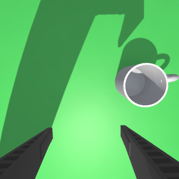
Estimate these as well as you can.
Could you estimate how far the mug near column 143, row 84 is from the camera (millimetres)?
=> 343
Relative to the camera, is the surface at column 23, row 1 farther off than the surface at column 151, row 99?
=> yep
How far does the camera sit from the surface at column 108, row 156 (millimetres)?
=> 368
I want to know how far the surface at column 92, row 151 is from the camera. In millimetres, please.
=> 368
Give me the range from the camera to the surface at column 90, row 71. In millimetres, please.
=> 349
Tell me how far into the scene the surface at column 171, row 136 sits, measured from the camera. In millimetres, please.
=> 357
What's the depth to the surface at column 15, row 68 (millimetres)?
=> 355
